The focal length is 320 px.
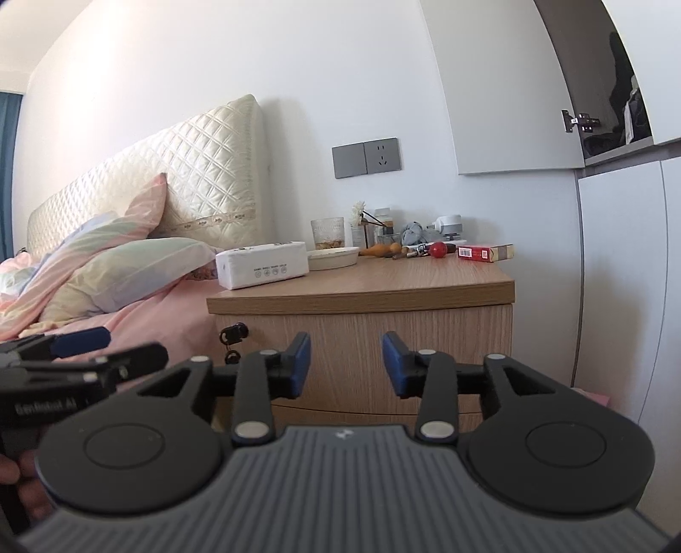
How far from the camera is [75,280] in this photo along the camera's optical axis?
0.415m

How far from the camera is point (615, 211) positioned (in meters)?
0.476

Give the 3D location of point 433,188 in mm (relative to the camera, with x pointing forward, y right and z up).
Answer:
(758, 218, 188)

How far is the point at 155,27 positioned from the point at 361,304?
1.483 metres

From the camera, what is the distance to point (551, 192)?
2.205 feet

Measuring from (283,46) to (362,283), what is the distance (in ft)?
2.715

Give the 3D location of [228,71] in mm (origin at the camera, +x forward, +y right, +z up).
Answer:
(852, -385, 631)

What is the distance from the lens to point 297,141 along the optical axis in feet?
2.728

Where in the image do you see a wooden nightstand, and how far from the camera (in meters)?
[362,294], 0.355 meters

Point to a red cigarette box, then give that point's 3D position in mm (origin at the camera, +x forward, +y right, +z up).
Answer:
[485, 252], at (439, 208, 16)

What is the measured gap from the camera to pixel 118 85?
989mm

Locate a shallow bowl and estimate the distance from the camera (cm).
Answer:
[333, 257], 57.8 cm

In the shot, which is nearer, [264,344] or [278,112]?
[264,344]

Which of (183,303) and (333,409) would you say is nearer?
(333,409)

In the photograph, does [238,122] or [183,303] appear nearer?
[183,303]

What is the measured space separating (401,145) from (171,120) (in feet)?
2.668

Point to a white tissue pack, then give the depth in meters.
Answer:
(262, 264), 0.480 meters

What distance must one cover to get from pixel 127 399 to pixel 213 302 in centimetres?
39.1

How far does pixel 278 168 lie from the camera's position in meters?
0.856

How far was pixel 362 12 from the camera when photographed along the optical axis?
28.36 inches

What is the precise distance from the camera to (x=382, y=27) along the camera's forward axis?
0.715 metres

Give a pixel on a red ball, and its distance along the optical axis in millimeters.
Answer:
(439, 249), 554 millimeters
